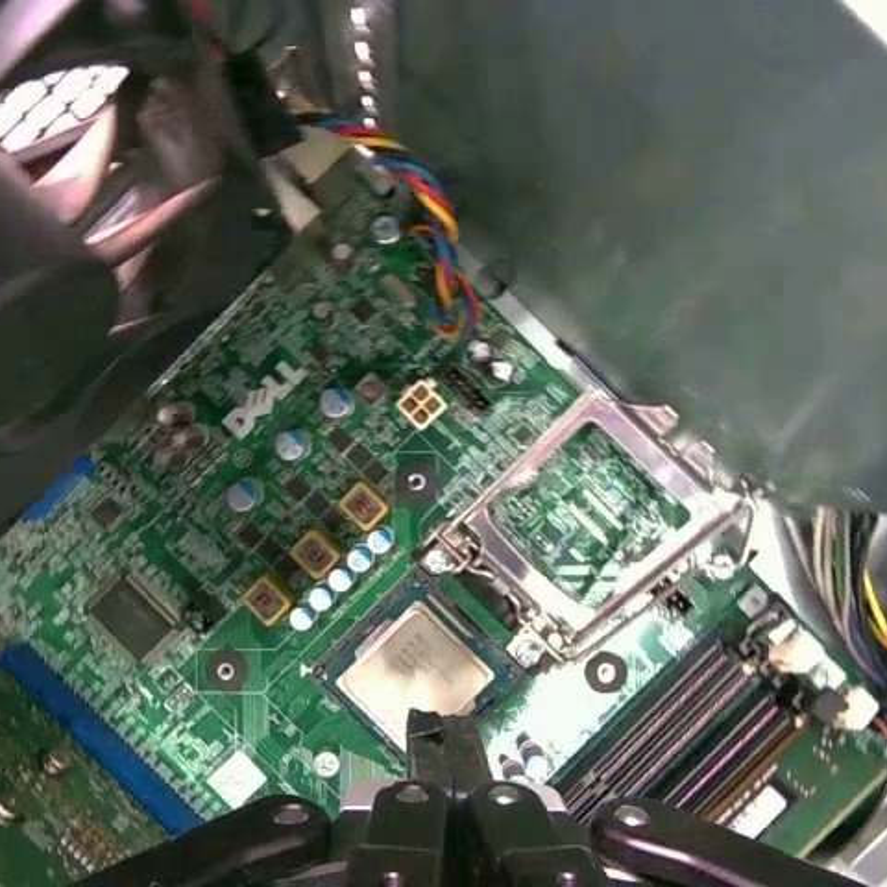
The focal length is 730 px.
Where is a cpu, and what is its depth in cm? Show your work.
Location: (414, 662)
Endpoints: (371, 722), (458, 635)
Apparent size = sqrt((458 - 371)^2 + (722 - 635)^2) = 123 px
Actual size: about 3.4 cm
Depth = focal length * actual size / apparent size = 730 * 3.4 / 123 = 20.2 cm
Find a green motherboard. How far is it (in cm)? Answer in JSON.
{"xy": [222, 673], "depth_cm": 20.5}
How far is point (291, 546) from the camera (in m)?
0.205
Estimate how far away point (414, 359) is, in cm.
20.5
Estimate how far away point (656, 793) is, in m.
0.201
